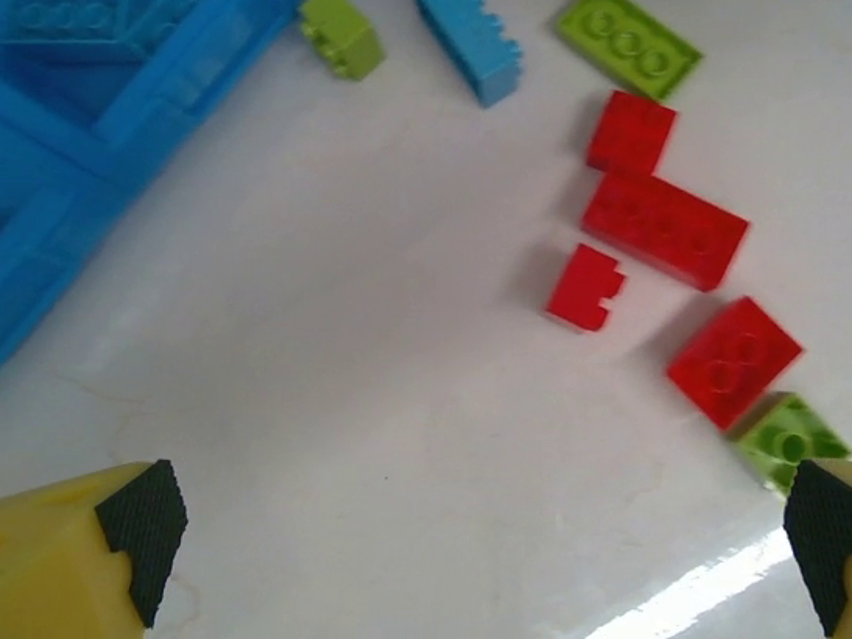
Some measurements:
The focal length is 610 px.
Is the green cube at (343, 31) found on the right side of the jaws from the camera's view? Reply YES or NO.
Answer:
NO
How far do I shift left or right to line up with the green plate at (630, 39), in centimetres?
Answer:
To be in line with the green plate at (630, 39), the fingertips should slide 7.3 centimetres right.
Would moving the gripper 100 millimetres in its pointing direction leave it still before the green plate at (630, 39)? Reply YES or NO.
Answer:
YES
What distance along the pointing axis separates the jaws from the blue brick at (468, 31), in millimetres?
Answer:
Looking down the gripper's axis, the fingertips are behind the blue brick at (468, 31) by 221 millimetres.
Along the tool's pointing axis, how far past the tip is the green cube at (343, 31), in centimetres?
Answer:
The axial distance from the jaws to the green cube at (343, 31) is 22.6 centimetres.
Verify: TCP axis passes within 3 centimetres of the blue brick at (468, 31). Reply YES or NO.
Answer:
NO
